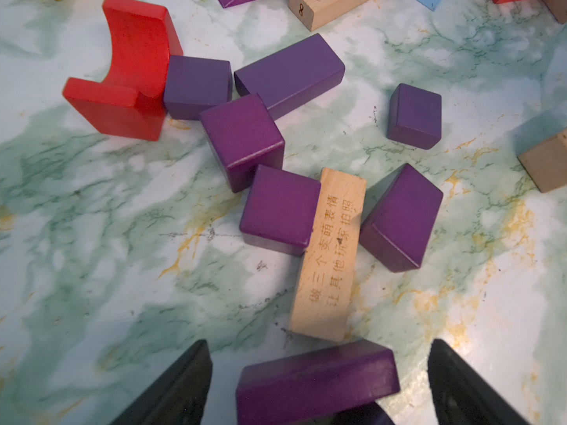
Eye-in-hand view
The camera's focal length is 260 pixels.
- How far left or right of the fingertips is the purple bar at column 295, row 74? Roughly is fine.
- Left by 1 centimeter
- sideways and vertical correction to aim the gripper at the purple cube at column 396, row 227?
[1] right by 4 centimeters, down by 2 centimeters
[2] left by 4 centimeters, up by 2 centimeters
[3] left by 4 centimeters, down by 2 centimeters
[4] right by 4 centimeters, up by 2 centimeters
- [4] right by 4 centimeters, up by 2 centimeters
- Tell me the distance from the viewpoint to the purple cube at column 396, row 227.
[1] 6 centimeters
[2] 26 centimeters
[3] 13 centimeters
[4] 52 centimeters
- [3] 13 centimeters
- Teleop check — nudging the hand 13 centimeters forward, would it still be short of the purple bar at column 295, row 74?
[1] Yes
[2] No
- [2] No
